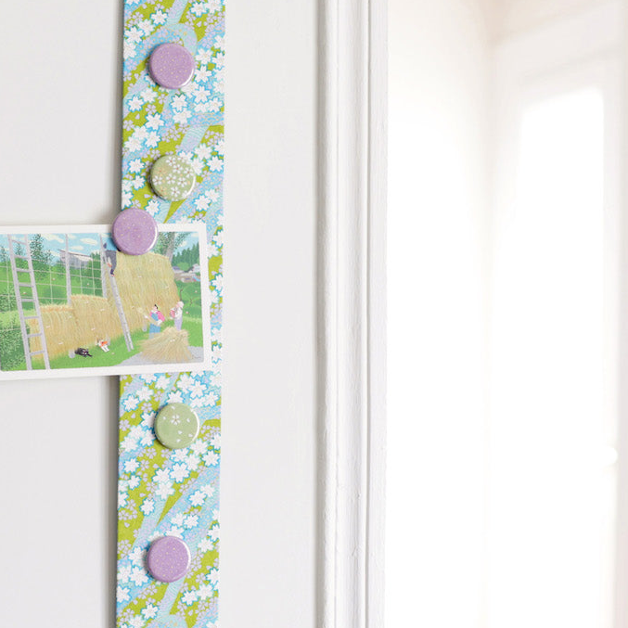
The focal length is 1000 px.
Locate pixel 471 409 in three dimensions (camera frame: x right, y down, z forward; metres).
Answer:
(0.45, 0.27, 2.84)

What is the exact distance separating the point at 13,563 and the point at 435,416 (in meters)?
2.15

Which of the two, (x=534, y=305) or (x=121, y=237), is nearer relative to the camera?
(x=121, y=237)

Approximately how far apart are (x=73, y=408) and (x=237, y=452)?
0.42ft

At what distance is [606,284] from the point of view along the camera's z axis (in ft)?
7.98

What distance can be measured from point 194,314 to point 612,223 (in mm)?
1898

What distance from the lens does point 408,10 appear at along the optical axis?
275cm

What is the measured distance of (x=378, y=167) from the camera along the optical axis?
0.81m

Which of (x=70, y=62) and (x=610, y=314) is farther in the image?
(x=610, y=314)

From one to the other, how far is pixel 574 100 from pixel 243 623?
210 centimetres

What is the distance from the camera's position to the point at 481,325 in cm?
286

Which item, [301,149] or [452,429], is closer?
[301,149]

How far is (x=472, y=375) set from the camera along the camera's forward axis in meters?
2.84

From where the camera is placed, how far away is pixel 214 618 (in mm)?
746

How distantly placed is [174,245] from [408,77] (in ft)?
7.03

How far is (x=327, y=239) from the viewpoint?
0.79 meters

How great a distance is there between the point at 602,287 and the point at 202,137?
6.15 ft

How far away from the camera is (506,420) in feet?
9.21

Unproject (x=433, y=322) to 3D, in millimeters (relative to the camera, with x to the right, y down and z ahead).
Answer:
(334, 24, 2774)

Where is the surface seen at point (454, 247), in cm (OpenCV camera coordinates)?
(40, -19, 282)

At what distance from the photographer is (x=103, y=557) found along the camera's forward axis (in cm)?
73
